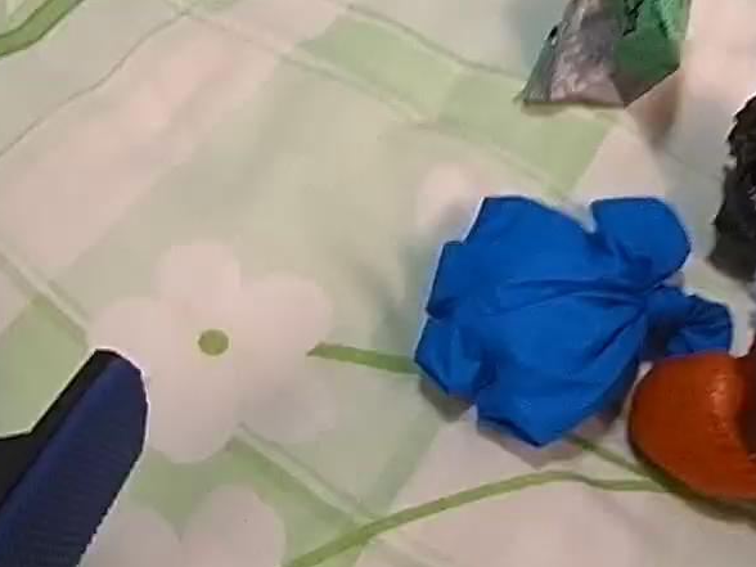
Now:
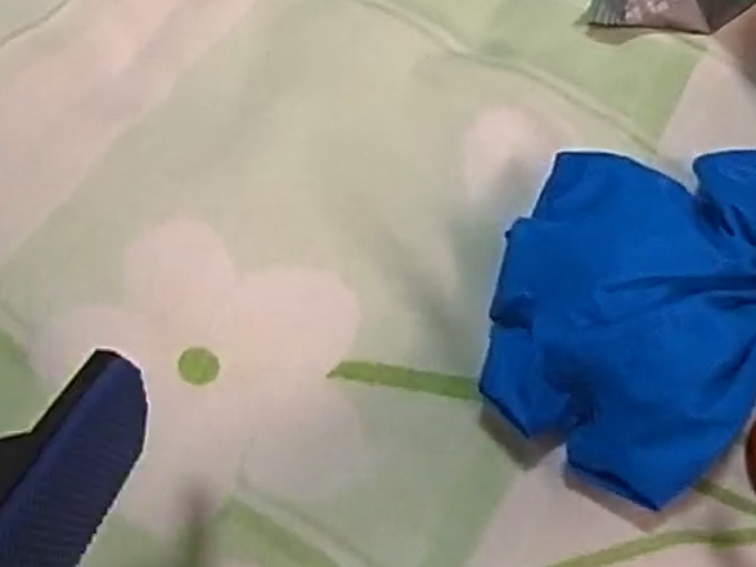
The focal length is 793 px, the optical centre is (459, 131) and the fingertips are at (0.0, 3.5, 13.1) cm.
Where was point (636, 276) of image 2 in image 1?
[527, 279]
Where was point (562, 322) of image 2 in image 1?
[474, 311]
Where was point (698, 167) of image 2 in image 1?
[594, 209]
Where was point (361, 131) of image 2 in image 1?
[340, 181]
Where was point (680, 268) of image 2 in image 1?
[561, 274]
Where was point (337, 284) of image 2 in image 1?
[317, 290]
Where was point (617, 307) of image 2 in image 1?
[511, 300]
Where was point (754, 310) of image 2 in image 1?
[621, 309]
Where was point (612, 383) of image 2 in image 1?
[506, 354]
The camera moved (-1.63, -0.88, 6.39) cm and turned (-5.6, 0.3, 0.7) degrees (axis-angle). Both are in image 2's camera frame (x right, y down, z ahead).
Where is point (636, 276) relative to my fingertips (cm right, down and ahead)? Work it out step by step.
Match in image 1: (527, 279)
Lens distortion: small
Without the rotation = (527, 279) rotated by (5.6, -0.3, -0.7) degrees = (523, 199)
Shift in x = 523 - 636 = -113 px
Pixels from centre = 523 - 459 = 64 px
Depth = (focal length * move right - pixels from centre * move ahead) / shift = (793 * (-1.63) - 64 * 6.39) / (-113) = (-1292.59 - 408.96) / (-113) = -1701.55 / (-113) = 15.1 cm
Right of the camera = (x - centre x) * depth / focal length = (636 - 459) * 15.1 / 793 = 3.4 cm
Down from the camera = (y - centre y) * depth / focal length = (276 - 131) * 15.1 / 793 = 2.8 cm
From the fingertips = (right, down, depth) - fingertips = (3.4, 2.8, 15.1) - (0.0, 3.5, 13.1) = (3.4, -0.7, 2.0) cm
Is that point where the fingertips would close? no
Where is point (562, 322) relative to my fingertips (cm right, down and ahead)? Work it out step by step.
Match in image 1: (474, 311)
Lens distortion: small
Without the rotation = (474, 311) rotated by (5.6, -0.3, -0.7) degrees = (471, 231)
Shift in x = 471 - 562 = -91 px
Pixels from centre = 471 - 459 = 12 px
Depth = (focal length * move right - pixels from centre * move ahead) / shift = (793 * (-1.63) - 12 * 6.39) / (-91) = (-1292.59 - 76.68) / (-91) = -1369.27 / (-91) = 15.0 cm
Right of the camera = (x - centre x) * depth / focal length = (562 - 459) * 15.0 / 793 = 1.9 cm
Down from the camera = (y - centre y) * depth / focal length = (322 - 131) * 15.0 / 793 = 3.6 cm
From the fingertips = (right, down, depth) - fingertips = (1.9, 3.6, 15.0) - (0.0, 3.5, 13.1) = (1.9, 0.1, 1.9) cm
Is that point where the fingertips would close? no
